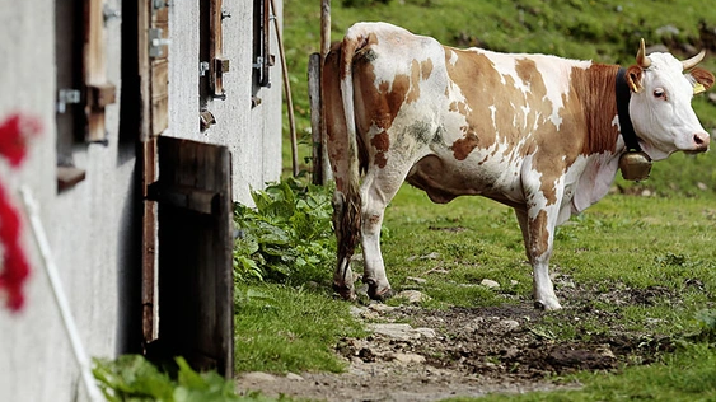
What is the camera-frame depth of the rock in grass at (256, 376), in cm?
1458.6
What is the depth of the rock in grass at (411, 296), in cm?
2034.4
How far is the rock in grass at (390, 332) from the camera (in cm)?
1807.8
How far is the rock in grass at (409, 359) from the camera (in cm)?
1660.9
